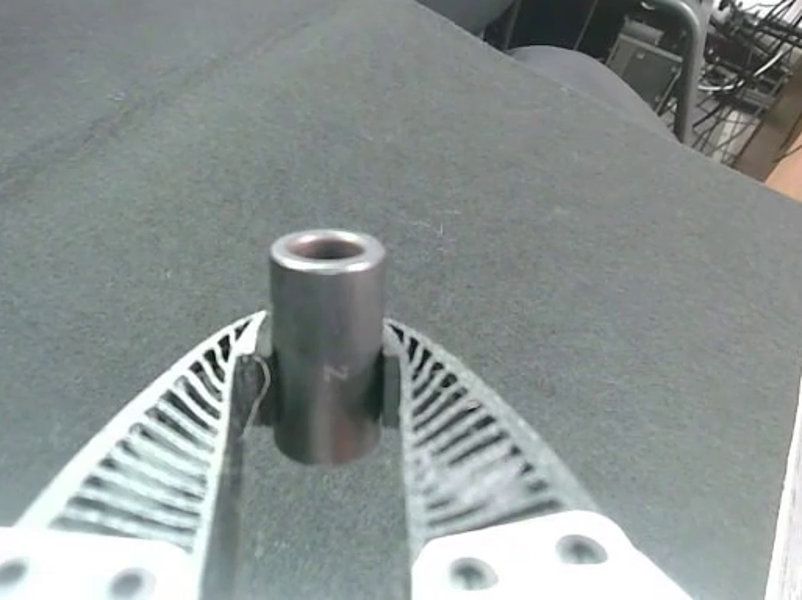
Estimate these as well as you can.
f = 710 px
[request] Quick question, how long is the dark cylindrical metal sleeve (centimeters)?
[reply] 4.0
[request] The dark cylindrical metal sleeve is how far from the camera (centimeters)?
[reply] 11.5
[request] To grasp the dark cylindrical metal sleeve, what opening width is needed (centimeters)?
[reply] 1.8
